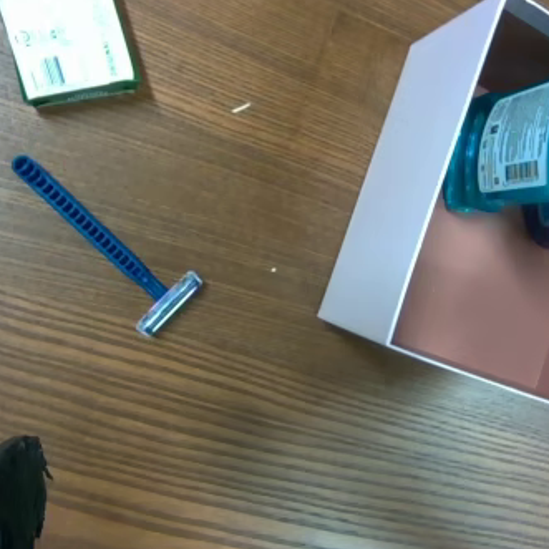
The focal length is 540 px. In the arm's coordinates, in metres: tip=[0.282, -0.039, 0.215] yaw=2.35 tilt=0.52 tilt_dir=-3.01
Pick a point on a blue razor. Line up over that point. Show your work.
Blue razor: pixel (170, 297)
Going straight down, the gripper lands at: (176, 313)
Offset right in the image ≈ -0.004 m
Offset up in the image ≈ 0.009 m
Image right, in the arm's axes = (cos(yaw), sin(yaw)) = (cos(2.35), sin(2.35)) = (-0.703, 0.711)
Image up, in the arm's axes = (-sin(yaw), cos(yaw)) = (-0.711, -0.703)
Move = offset right * image right + offset up * image up = -0.004 * (-0.703, 0.711) + 0.009 * (-0.711, -0.703) = (-0.004, -0.009) m
Goal = tip + move = (0.282, -0.039) + (-0.004, -0.009) = (0.278, -0.048) m
Distance to move = sqrt((-0.004)^2 + (-0.009)^2) = 0.010 m
Lined up already (within 0.02 m)? 0.010 < 0.02, so yes
